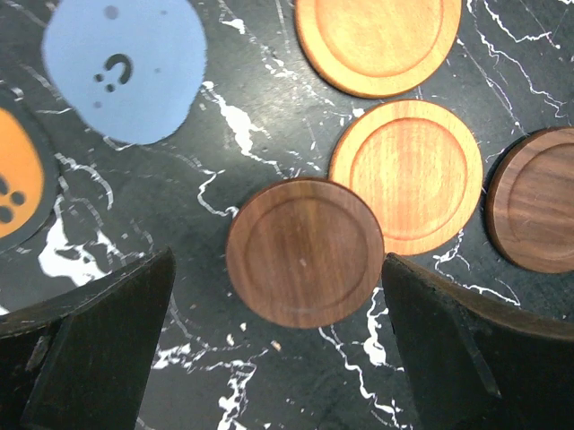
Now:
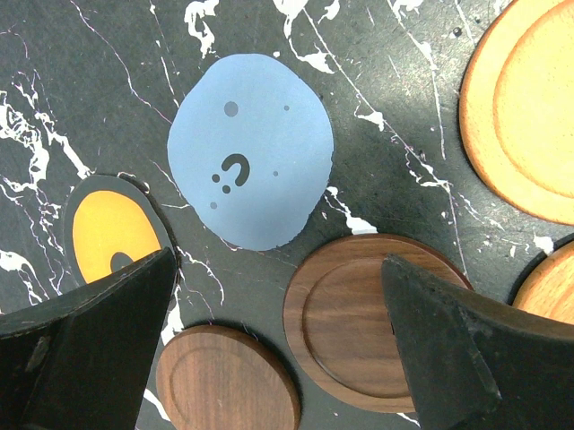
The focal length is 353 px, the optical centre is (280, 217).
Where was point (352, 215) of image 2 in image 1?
[227, 104]
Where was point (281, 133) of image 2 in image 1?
[160, 35]
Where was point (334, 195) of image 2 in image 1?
[210, 88]
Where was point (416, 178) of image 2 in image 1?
[271, 71]
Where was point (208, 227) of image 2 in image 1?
[92, 129]
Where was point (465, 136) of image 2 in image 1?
[300, 34]
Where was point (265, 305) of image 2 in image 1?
[154, 199]
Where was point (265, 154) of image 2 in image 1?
[146, 54]
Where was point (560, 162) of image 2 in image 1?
[359, 51]
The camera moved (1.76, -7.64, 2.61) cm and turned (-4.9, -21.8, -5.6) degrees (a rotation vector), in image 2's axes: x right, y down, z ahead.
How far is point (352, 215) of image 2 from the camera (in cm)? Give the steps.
In image 1: (227, 104)
Lens distortion: small
Without the rotation = (227, 104) rotated by (4.9, 21.8, 5.6) degrees = (377, 68)
Disparity in y = 68 - 215 = -147 px
Pixels from centre = 68 - 217 = -149 px
Depth = (focal length * move down - pixels from centre * move ahead) / disparity = (353 * (-7.64) - (-149) * 2.61) / (-147) = (-2696.92 - (-388.89)) / (-147) = -2308.03 / (-147) = 15.7 cm
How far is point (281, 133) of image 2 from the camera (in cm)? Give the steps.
In image 1: (160, 35)
Lens distortion: small
Without the rotation = (160, 35) rotated by (4.9, 21.8, 5.6) degrees = (316, 0)
Disparity in y = 0 - 133 = -133 px
Pixels from centre = 0 - 217 = -217 px
Depth = (focal length * move down - pixels from centre * move ahead) / disparity = (353 * (-7.64) - (-217) * 2.61) / (-133) = (-2696.92 - (-566.37)) / (-133) = -2130.55 / (-133) = 16.0 cm
